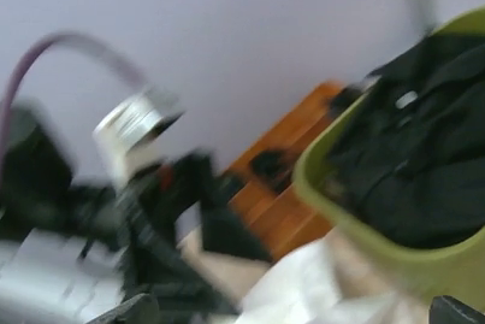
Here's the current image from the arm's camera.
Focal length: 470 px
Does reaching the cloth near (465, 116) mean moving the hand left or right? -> Right.
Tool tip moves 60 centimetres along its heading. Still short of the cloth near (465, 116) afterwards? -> No.
